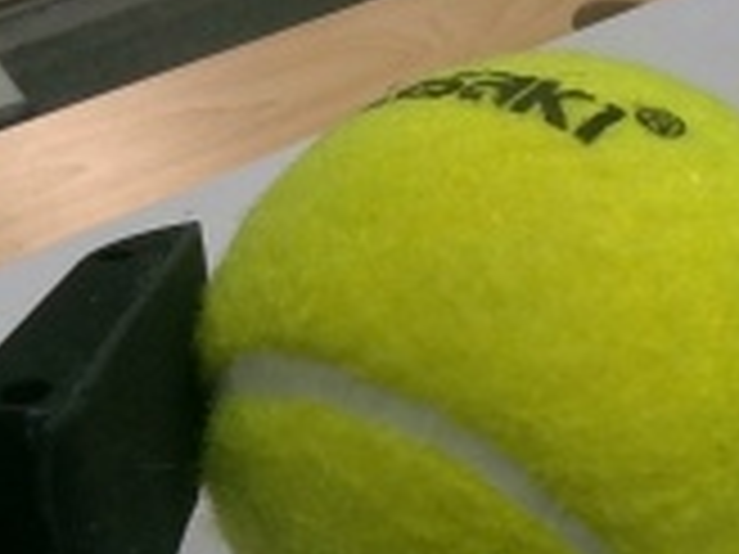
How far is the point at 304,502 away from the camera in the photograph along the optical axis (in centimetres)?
8.6

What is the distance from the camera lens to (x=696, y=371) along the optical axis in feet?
0.246

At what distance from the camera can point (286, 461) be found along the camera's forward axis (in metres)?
0.087

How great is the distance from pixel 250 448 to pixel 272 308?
0.013 meters

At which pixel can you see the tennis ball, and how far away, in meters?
(551, 394), 0.075 meters

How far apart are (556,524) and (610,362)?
0.045ft

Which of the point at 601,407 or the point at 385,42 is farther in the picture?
the point at 385,42

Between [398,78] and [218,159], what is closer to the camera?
[218,159]

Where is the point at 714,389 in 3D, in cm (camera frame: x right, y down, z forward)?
(2.8, 0.9, 7.5)

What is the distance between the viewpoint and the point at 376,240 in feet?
0.277

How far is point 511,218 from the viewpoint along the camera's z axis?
8.0 centimetres

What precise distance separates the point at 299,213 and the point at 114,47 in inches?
65.33

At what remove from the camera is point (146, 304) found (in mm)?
94

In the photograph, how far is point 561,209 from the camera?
3.15 inches

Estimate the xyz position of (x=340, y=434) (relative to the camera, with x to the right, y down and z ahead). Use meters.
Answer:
(-0.002, 0.013, 0.083)

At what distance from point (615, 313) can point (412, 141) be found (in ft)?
0.082

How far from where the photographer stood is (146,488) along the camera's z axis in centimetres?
9.1
